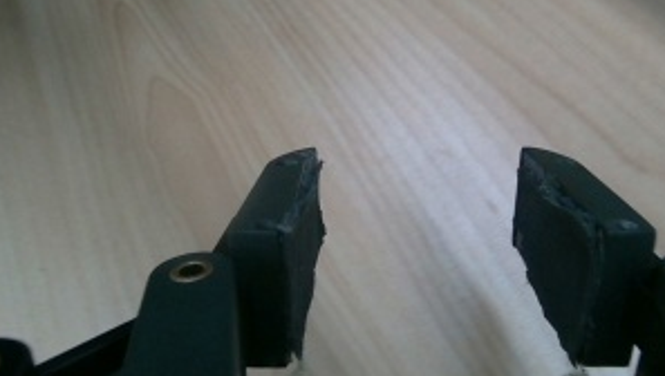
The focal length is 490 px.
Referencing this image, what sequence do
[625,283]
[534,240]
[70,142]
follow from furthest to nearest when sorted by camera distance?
[70,142] > [534,240] > [625,283]

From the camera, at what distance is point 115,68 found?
0.735 feet

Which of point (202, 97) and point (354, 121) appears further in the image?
point (202, 97)

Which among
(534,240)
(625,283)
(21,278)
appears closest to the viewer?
(625,283)

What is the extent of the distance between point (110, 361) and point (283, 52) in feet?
0.519

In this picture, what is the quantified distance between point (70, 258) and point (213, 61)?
0.310 feet

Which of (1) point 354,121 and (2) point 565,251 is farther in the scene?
(1) point 354,121

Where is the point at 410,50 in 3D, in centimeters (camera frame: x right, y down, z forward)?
(3.2, -5.5, 19.1)

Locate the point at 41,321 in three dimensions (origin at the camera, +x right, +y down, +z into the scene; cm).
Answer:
(-9.8, 4.5, 17.7)

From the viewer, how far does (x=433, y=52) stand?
18.8 centimetres

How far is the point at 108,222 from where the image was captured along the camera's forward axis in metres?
0.189

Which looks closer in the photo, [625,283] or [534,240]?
[625,283]

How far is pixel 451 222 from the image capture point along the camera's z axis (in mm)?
157

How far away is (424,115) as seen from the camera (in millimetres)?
177

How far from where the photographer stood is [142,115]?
20.8 centimetres

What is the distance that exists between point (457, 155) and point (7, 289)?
16.6 cm

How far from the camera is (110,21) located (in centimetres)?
23.9

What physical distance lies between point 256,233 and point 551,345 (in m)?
0.103

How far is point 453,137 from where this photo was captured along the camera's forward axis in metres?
0.170

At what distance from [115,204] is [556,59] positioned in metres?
0.175

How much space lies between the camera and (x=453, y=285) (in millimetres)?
148

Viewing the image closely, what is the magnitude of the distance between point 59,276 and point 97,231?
1.9 cm

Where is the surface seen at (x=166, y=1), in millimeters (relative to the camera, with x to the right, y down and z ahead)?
(-79, -90, 237)
